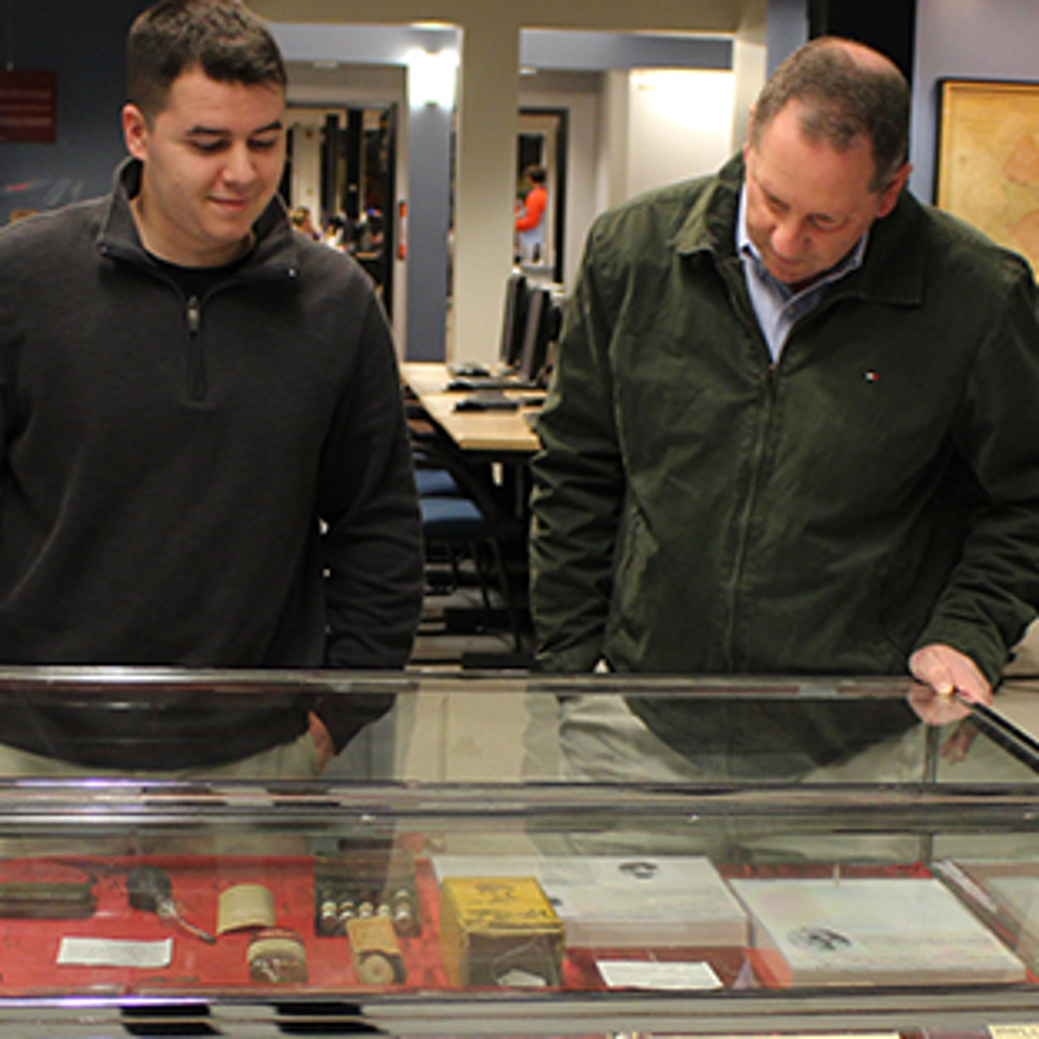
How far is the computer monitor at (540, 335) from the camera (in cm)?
700.0
